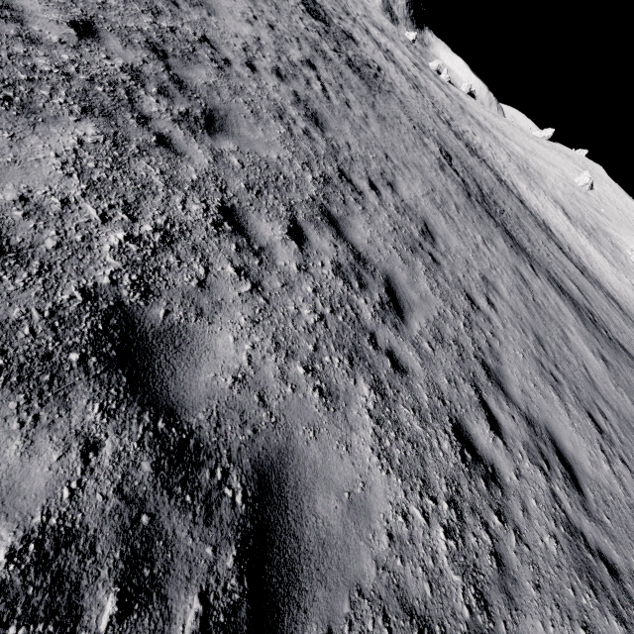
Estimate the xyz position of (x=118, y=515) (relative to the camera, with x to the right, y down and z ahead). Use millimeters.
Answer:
(-1103, 1103, 1760)

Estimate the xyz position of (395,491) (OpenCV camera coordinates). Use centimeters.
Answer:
(75, 167, 302)

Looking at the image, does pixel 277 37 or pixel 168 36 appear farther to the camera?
pixel 277 37

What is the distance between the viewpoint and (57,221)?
261 centimetres

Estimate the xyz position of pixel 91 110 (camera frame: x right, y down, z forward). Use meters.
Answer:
(-2.57, -2.35, 3.61)

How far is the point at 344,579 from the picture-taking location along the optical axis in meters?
2.28

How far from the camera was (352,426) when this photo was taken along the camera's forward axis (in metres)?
3.17

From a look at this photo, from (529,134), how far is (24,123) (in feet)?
312

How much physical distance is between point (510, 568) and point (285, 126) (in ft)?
26.3

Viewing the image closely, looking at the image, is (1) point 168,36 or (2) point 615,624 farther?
(1) point 168,36

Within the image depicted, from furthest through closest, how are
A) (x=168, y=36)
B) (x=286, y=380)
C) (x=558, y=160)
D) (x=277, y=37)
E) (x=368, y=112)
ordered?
(x=558, y=160)
(x=368, y=112)
(x=277, y=37)
(x=168, y=36)
(x=286, y=380)

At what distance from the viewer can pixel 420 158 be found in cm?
1331

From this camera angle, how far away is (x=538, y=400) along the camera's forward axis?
6328mm

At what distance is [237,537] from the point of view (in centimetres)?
204

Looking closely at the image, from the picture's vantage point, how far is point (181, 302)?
2850 millimetres

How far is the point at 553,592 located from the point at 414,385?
2577 mm

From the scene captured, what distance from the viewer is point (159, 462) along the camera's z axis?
203 centimetres

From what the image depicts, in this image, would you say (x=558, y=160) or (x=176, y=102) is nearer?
(x=176, y=102)

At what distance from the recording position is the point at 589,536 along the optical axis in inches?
180

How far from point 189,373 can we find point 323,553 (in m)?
1.66

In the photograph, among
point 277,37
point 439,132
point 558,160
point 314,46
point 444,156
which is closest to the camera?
point 277,37

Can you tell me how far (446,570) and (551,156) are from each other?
84.9 m

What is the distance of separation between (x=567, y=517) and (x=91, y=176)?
7.24m
